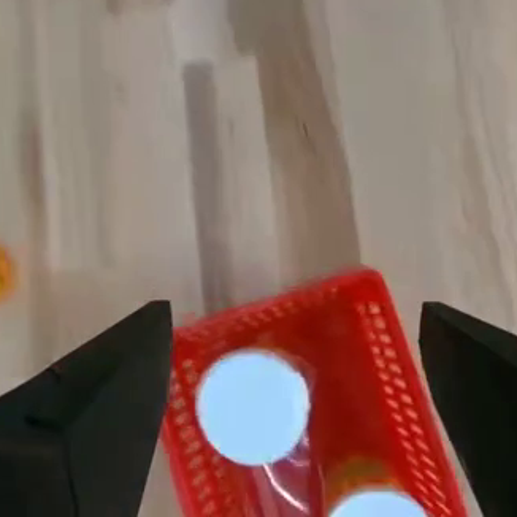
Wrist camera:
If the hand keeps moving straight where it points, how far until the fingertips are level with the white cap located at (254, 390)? The white cap located at (254, 390) is 7.6cm ahead.
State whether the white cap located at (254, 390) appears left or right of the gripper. That's left.
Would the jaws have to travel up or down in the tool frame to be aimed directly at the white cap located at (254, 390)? It's down in the gripper's frame.
